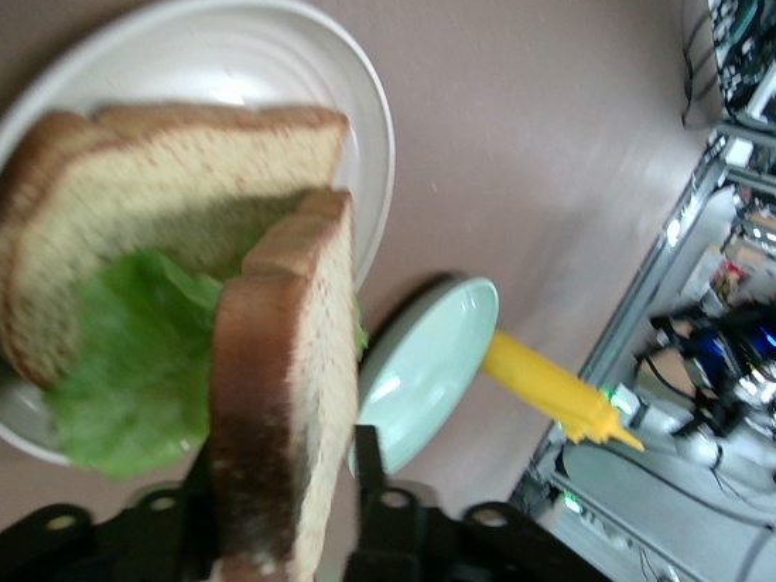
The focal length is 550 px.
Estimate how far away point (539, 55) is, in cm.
41.3
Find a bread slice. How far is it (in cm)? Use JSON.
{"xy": [190, 180], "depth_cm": 19.5}
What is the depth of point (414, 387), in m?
0.522
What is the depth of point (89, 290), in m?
0.184
